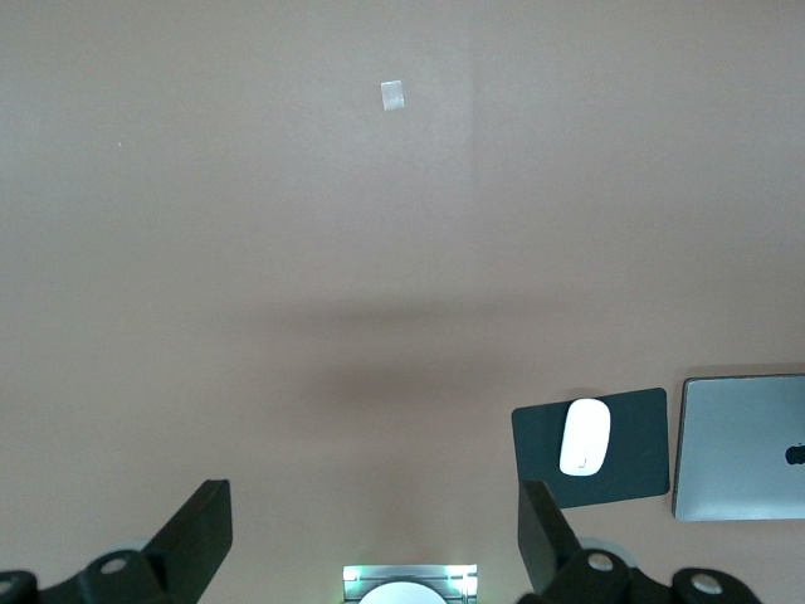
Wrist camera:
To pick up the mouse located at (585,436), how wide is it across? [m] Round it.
about 0.06m
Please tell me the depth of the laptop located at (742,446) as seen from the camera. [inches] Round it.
about 26in
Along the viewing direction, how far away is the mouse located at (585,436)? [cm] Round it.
about 64cm
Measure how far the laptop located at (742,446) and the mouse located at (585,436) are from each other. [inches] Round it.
about 8in
